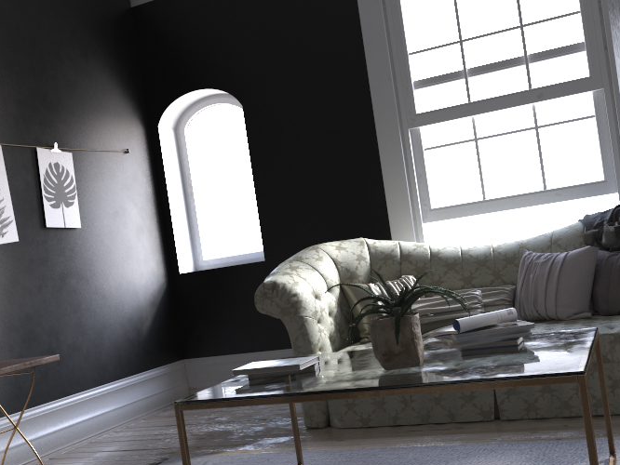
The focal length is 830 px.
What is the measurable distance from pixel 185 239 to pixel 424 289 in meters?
4.47

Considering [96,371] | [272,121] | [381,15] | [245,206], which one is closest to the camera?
[96,371]

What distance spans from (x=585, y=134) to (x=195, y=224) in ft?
11.0

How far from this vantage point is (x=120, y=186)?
6.69m

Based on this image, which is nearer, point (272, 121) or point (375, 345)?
point (375, 345)

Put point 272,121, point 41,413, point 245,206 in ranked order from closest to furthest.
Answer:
point 41,413 → point 272,121 → point 245,206

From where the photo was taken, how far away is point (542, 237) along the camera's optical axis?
219 inches

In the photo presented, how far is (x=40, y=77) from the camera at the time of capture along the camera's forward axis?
5.94 meters

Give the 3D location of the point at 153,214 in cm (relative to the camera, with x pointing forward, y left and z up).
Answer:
(710, 136, 16)

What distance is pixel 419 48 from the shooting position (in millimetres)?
6331

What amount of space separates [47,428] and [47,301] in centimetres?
87

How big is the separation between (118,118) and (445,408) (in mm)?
3732

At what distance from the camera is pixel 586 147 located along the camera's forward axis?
19.6 feet

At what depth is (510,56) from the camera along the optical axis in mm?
6103

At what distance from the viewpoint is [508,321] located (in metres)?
3.40

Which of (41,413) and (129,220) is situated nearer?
(41,413)

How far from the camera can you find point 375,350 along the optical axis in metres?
3.15

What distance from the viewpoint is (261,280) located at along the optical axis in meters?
6.91

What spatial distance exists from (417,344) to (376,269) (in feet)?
8.75

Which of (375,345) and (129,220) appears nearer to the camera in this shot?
(375,345)

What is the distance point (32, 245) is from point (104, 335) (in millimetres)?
988

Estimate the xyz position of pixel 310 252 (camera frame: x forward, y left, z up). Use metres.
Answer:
(5.61, 0.00, -0.14)

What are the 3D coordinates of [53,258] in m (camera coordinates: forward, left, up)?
(5.74, 1.82, -0.18)
